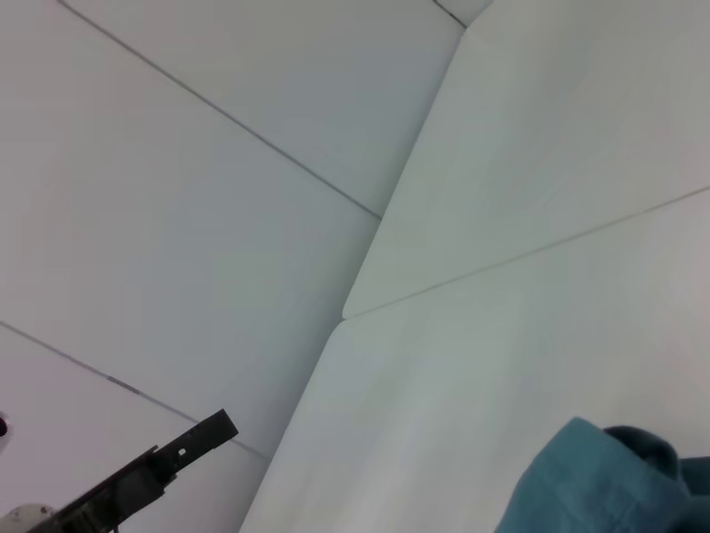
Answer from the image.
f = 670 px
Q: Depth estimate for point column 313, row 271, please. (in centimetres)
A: Depth: 100.8 cm.
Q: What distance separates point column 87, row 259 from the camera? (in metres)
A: Close to 0.881 m.
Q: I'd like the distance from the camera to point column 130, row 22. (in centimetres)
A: The camera is 92.7 cm from point column 130, row 22.
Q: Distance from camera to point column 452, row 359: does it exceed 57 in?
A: No
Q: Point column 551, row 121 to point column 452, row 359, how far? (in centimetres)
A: Roughly 26.9 cm in a straight line.
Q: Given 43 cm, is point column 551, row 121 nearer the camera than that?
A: No
